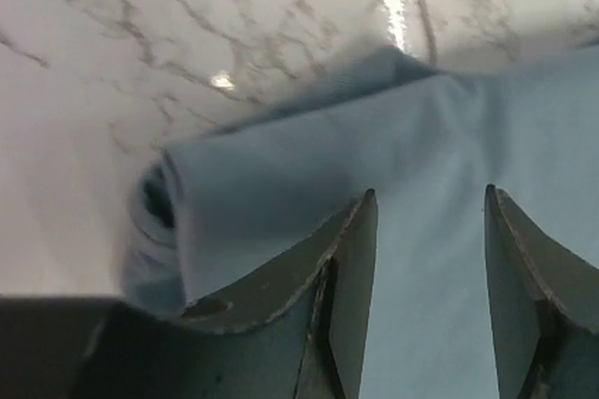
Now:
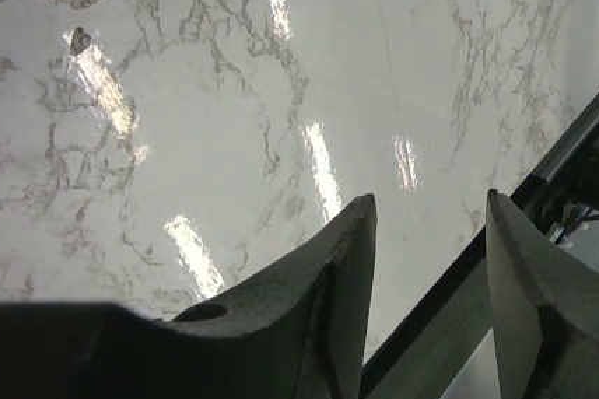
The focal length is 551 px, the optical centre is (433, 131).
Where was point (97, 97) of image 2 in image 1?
out of view
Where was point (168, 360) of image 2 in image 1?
on the gripper
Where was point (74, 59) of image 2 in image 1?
out of view
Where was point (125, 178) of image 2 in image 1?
out of view
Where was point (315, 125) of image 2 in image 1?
out of view
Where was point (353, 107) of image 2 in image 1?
out of view
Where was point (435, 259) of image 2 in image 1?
out of view
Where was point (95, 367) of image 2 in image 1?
on the gripper
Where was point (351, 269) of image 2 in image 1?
on the gripper
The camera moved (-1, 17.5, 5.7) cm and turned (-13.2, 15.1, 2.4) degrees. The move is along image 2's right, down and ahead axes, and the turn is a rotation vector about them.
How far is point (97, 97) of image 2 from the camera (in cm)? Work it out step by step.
In image 1: out of view, so can't triangulate
Depth by eye ≈ 17.4 cm
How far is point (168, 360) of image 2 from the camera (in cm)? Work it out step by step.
In image 1: it moves with the camera, so can't triangulate
Depth by eye ≈ 4.0 cm
